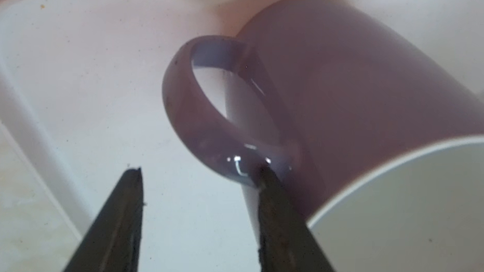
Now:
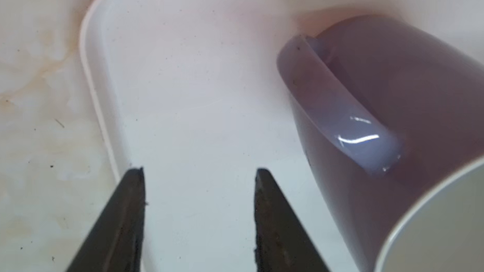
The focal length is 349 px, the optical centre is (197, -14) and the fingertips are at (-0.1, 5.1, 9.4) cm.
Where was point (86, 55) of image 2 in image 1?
out of view
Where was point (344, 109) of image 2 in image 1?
[212, 132]
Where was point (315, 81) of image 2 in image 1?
[187, 103]
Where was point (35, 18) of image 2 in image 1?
out of view
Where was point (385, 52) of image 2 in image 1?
[300, 44]
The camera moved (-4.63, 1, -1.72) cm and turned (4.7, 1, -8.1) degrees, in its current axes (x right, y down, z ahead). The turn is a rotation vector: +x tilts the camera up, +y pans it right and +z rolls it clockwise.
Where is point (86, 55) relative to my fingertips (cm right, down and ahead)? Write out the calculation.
Same point in image 1: out of view, so can't triangulate
Depth ~ 15.5 cm
Right of the camera ~ -4.9 cm
Down from the camera ~ 2.9 cm
Offset = (right, down, depth) - fingertips = (-4.9, 2.9, 15.5) - (-0.1, 5.1, 9.4) = (-4.8, -2.2, 6.1) cm
Between the fingers? no
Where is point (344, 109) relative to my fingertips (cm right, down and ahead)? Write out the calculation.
Same point in image 1: (212, 132)
Lens distortion: small
Without the rotation = (212, 132) rotated by (-4.7, -1, 8.1) degrees = (183, 167)
Parallax in x = 183 - 344 = -161 px
Pixels from centre = 183 - 197 = -14 px
Depth = (focal length * move right - pixels from centre * move ahead) / parallax = (349 * (-4.63) - (-14) * (-1.72)) / (-161) = (-1615.87 - 24.08) / (-161) = -1639.95 / (-161) = 10.2 cm
Right of the camera ~ 4.3 cm
Down from the camera ~ 3.4 cm
Offset = (right, down, depth) - fingertips = (4.3, 3.4, 10.2) - (-0.1, 5.1, 9.4) = (4.4, -1.7, 0.8) cm
Between the fingers? maybe
